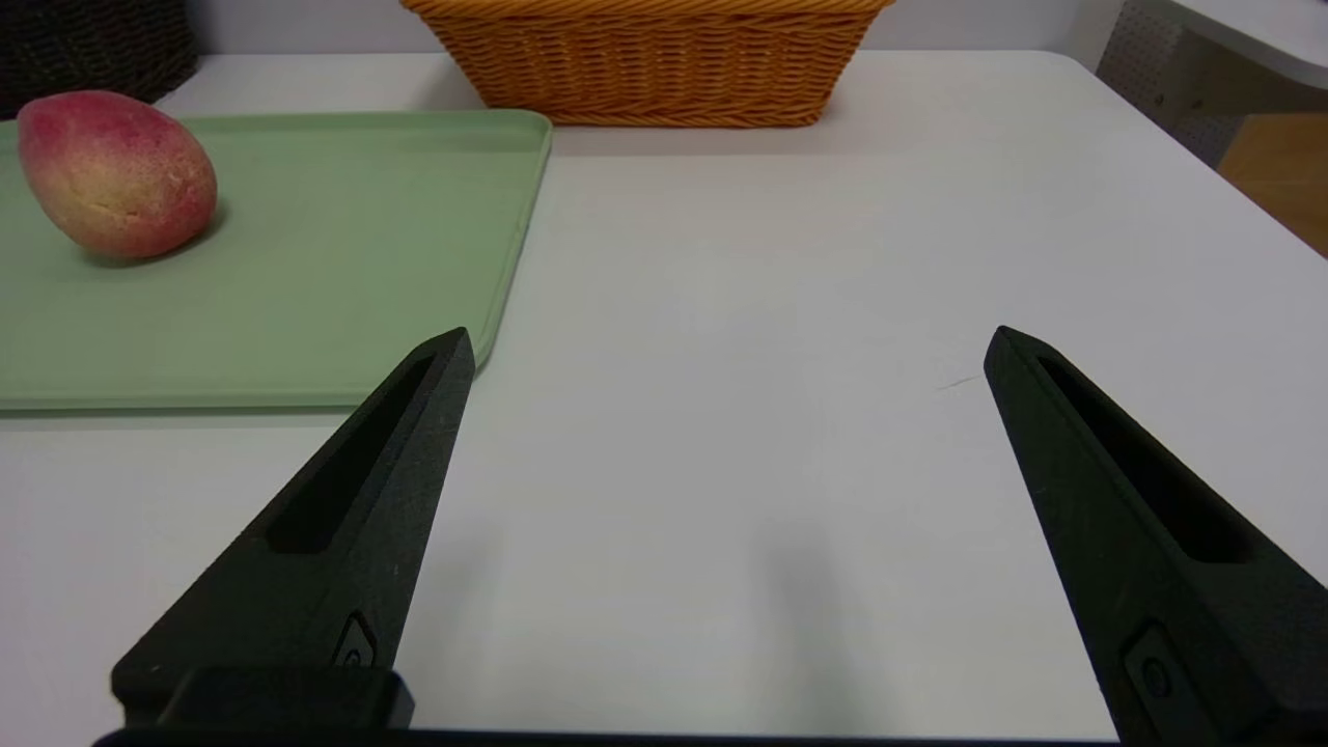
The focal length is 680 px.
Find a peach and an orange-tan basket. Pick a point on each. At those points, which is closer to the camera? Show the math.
Peach: at (117, 174), depth ~ 29.9 cm
Orange-tan basket: at (643, 62), depth ~ 40.4 cm
Comparison: 29.9 < 40.4
Answer: peach
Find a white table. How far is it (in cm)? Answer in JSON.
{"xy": [790, 312], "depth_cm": 30.1}
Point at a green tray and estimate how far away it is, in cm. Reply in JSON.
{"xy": [312, 312], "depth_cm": 30.1}
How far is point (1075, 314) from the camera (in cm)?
29.8
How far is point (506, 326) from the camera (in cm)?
29.7
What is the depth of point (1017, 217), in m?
0.361
